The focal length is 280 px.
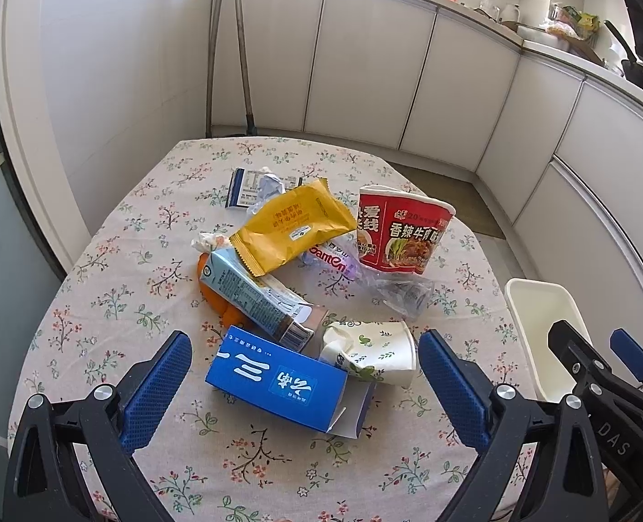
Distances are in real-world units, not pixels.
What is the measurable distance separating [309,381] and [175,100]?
85.1 centimetres

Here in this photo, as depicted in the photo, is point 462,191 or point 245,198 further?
point 462,191

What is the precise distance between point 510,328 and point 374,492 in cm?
27.8

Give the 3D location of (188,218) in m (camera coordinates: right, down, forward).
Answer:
(-0.187, -0.060, 0.361)

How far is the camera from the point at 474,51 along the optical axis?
72.3cm

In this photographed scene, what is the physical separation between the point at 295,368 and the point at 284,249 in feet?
0.41

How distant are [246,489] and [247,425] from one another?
0.197 feet

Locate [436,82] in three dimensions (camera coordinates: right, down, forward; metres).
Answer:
(0.451, -0.676, 0.848)

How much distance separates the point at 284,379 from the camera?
0.20 meters

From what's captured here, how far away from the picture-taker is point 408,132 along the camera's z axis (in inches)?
40.22

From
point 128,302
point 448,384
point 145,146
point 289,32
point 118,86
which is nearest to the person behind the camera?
point 448,384

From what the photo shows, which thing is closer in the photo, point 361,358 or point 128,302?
point 361,358

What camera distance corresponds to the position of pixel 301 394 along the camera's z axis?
0.647 feet

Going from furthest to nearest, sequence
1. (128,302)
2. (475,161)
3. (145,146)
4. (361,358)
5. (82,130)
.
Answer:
(475,161), (145,146), (82,130), (128,302), (361,358)

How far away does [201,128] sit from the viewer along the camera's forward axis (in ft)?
2.93

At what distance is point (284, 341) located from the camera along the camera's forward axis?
0.24 meters

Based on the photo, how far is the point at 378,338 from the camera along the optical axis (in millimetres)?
254

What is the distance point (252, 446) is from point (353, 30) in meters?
1.11

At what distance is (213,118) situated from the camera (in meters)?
0.98

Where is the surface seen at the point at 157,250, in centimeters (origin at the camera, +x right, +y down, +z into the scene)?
(-20.7, -1.2, 31.2)

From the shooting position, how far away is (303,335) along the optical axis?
0.752 feet

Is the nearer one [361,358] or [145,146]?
[361,358]

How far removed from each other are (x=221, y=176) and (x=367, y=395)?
38.9 centimetres
